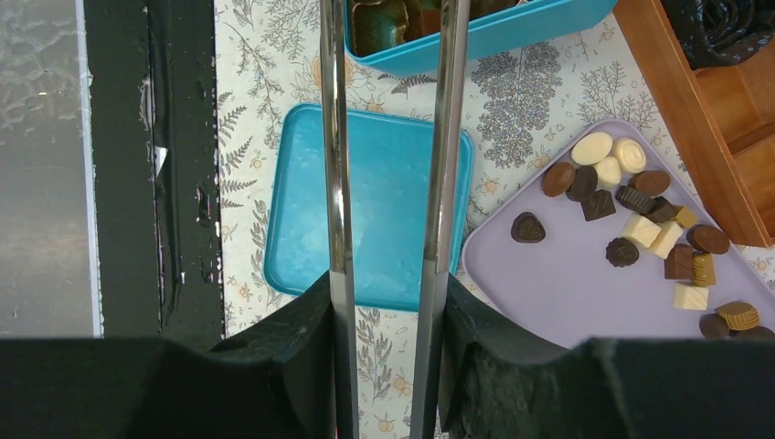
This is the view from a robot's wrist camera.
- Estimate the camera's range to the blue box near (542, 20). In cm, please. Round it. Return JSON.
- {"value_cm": 26}
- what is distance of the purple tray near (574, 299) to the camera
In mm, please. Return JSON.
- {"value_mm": 399}
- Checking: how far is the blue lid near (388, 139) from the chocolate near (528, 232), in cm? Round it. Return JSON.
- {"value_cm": 16}
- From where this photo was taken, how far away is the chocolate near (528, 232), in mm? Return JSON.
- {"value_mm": 378}
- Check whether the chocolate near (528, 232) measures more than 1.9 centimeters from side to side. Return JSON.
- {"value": true}
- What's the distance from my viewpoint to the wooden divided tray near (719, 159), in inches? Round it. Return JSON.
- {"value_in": 14}
